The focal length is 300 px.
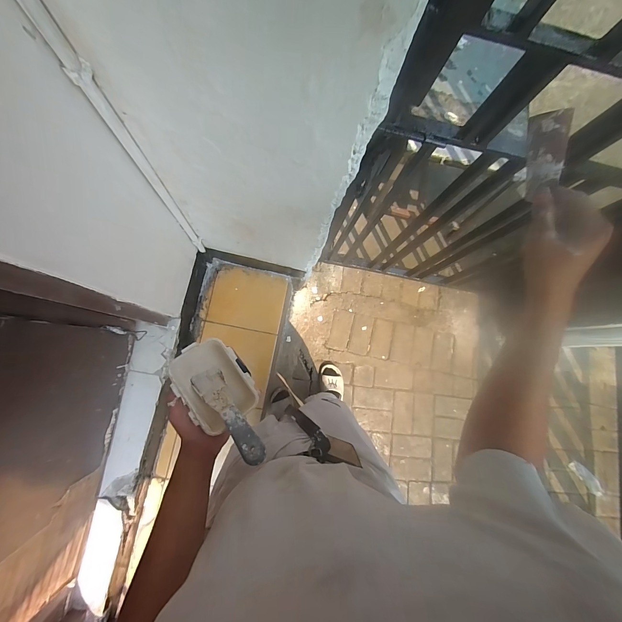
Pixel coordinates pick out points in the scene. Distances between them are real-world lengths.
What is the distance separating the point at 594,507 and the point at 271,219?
190.1 cm

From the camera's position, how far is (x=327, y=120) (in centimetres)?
41.4

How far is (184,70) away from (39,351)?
0.584m

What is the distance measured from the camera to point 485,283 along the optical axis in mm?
1556

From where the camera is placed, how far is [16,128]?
36.4 cm

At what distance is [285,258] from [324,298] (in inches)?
20.78

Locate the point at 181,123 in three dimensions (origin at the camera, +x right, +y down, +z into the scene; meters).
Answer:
(-0.210, -0.305, 0.484)

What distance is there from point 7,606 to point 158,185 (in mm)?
936

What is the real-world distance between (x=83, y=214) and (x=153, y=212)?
210mm

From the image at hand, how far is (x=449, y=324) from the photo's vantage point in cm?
158.4

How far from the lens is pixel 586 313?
51.41 inches

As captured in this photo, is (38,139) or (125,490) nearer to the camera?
(38,139)

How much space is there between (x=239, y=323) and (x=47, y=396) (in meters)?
0.648

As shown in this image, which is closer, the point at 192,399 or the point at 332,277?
the point at 192,399

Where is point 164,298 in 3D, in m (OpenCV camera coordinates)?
(-0.454, -0.038, 0.924)

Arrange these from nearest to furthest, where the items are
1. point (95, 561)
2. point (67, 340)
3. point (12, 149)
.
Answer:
point (12, 149) < point (67, 340) < point (95, 561)

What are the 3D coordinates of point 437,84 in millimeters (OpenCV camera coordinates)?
(511, -912, 1205)

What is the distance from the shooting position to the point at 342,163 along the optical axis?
498mm

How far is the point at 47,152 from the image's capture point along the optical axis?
415mm

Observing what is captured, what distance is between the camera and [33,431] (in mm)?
613

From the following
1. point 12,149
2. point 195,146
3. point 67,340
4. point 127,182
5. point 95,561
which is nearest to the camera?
point 12,149

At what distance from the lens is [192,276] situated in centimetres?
110.1
